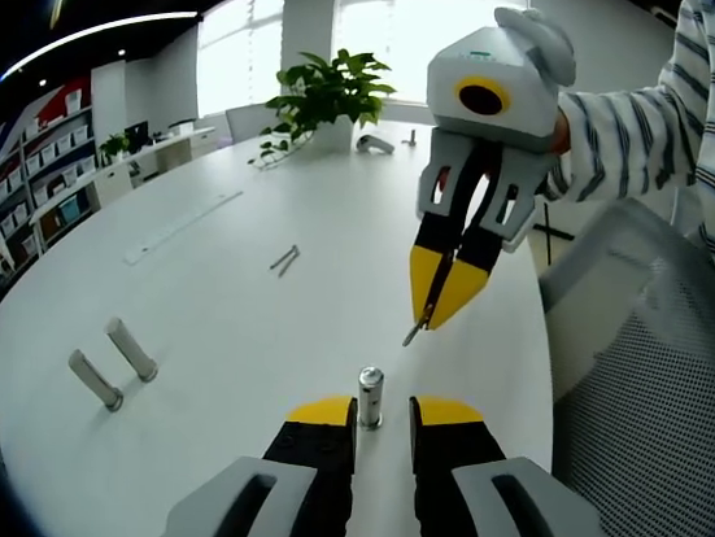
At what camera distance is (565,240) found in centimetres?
198.0

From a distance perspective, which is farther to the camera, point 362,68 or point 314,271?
point 362,68

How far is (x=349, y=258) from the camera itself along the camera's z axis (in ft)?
1.116

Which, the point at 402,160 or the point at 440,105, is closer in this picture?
the point at 440,105

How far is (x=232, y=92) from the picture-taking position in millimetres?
2827

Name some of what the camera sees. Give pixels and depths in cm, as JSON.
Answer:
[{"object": "pin", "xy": [370, 394], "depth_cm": 13.8}]

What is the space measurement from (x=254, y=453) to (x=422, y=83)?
263.2 centimetres

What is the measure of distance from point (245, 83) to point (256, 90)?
8.72 inches

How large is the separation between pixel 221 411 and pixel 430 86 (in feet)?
0.852

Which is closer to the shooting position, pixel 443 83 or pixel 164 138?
pixel 443 83

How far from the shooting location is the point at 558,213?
76.20 inches

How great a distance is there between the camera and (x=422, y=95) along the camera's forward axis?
2.057 metres

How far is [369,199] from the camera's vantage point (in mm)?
498

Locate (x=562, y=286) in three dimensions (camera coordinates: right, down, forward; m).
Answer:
(0.257, 0.020, 0.276)

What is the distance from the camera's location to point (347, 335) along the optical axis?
24.1 centimetres

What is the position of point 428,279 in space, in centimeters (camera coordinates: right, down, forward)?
(4.2, 0.6, 16.0)

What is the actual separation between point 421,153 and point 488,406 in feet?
2.794

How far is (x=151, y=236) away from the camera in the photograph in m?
0.410
